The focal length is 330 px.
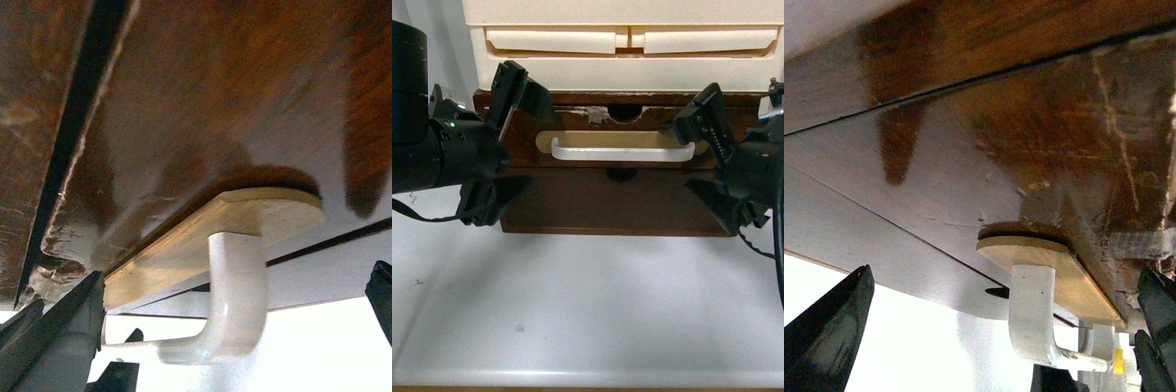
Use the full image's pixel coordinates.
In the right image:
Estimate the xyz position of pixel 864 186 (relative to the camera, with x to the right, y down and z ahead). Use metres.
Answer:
(-0.030, -0.003, 0.084)

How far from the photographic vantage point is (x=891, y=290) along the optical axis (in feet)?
0.775

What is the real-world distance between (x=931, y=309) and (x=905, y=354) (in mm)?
44

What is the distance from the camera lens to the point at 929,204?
87mm

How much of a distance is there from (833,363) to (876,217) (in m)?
0.042

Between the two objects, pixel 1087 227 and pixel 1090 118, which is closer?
pixel 1090 118

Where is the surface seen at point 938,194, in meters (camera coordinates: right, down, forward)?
(-0.011, 0.000, 0.081)

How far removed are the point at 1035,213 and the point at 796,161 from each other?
60mm

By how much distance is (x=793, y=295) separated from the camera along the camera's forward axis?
0.558 ft

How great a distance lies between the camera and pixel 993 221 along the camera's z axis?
9.1 centimetres

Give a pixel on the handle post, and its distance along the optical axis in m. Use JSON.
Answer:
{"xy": [1032, 314], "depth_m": 0.103}

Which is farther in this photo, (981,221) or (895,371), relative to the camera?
(895,371)

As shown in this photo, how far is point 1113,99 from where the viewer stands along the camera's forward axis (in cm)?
4.6

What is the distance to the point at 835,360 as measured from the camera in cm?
7.8

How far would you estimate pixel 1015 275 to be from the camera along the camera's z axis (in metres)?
0.109

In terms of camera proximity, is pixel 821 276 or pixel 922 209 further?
pixel 821 276

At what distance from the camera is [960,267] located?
5.70 inches

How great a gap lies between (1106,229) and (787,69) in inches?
3.02
